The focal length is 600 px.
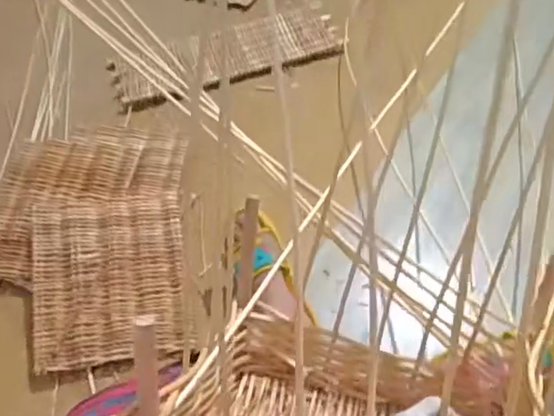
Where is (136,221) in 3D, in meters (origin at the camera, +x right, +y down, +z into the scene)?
(-0.247, 0.024, 1.070)

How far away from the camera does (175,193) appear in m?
1.111

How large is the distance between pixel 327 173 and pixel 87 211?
0.465m

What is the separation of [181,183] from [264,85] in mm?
364

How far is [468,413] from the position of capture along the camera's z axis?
0.664 m

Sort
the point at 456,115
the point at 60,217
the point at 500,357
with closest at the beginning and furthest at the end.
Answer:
the point at 500,357 < the point at 60,217 < the point at 456,115

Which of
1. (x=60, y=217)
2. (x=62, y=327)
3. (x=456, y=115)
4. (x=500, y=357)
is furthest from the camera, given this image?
(x=456, y=115)

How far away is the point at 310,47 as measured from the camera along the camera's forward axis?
1.408 metres

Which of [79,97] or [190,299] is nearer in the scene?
[190,299]

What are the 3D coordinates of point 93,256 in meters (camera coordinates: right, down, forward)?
(-0.310, 0.082, 1.030)

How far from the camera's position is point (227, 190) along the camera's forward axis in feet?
3.580

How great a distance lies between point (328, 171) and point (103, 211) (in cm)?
44.3

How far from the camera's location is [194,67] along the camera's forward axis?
1332 millimetres

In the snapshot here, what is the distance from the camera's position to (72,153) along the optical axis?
46.36 inches

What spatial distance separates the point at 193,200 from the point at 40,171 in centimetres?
29.7

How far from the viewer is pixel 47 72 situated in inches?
56.52

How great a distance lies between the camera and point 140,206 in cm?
108.7

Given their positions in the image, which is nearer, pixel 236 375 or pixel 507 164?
pixel 236 375

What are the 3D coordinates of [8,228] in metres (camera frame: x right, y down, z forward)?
(-0.474, 0.036, 1.087)

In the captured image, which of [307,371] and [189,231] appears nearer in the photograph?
[307,371]

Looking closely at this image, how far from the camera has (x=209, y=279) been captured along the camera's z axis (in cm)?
103.1

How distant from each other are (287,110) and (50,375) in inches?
28.10

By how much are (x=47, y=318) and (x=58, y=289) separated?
0.053m
